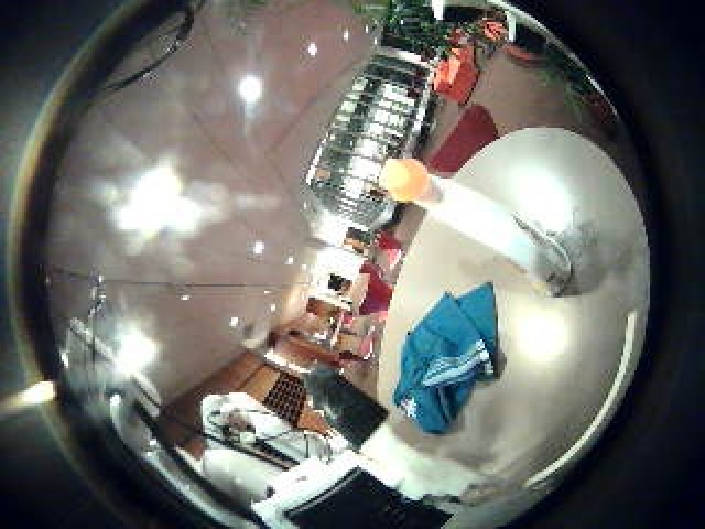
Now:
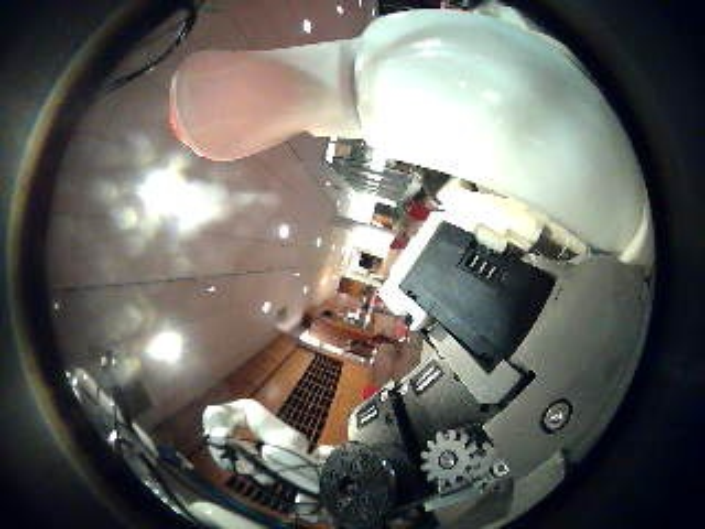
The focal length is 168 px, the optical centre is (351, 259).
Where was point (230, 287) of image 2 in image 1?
[202, 298]
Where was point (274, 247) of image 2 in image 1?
[247, 263]
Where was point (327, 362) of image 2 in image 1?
[292, 381]
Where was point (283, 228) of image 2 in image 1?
[257, 244]
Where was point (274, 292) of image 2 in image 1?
[242, 307]
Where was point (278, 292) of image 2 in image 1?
[247, 308]
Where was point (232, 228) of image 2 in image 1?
[210, 238]
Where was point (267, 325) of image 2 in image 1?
[233, 341]
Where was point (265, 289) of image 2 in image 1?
[234, 304]
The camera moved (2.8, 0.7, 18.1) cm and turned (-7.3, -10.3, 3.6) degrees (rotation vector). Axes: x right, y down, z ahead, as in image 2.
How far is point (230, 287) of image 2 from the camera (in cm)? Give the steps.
Same point in image 1: (202, 298)
Lens distortion: too large to triangulate
Estimated depth ≈ 238.3 cm
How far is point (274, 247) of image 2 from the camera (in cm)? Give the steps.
Same point in image 1: (247, 263)
Lens distortion: too large to triangulate
Estimated depth ≈ 323.9 cm
